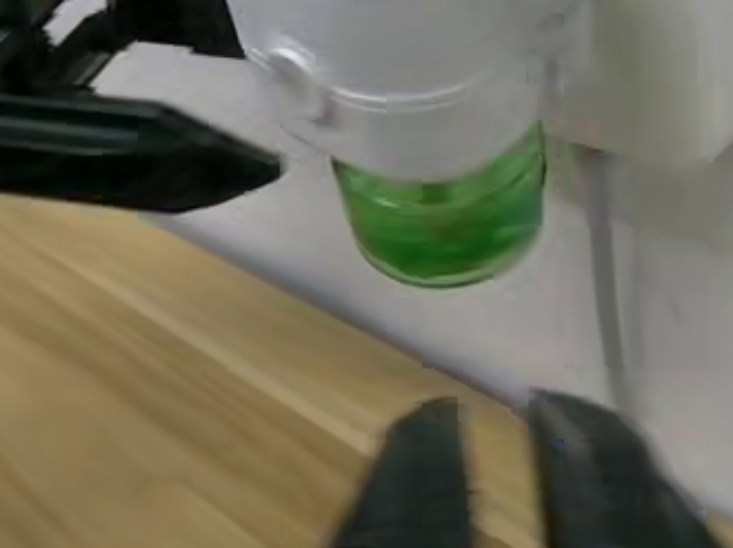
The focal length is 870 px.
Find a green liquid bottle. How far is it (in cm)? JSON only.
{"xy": [443, 214], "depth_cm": 16.0}
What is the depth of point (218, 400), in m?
0.45
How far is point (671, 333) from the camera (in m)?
0.30
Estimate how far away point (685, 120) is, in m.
0.19
